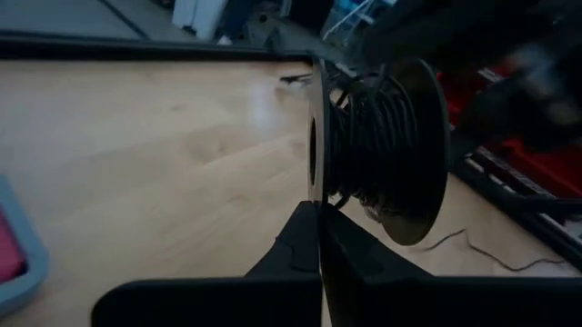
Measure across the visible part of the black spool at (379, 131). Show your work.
True span: about 6.2 cm
Opposite edges: (379, 73), (379, 221)
Span in pixels = 221 - 73 = 148 px
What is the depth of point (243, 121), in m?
0.354
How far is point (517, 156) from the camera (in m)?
1.530
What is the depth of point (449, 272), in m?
0.320
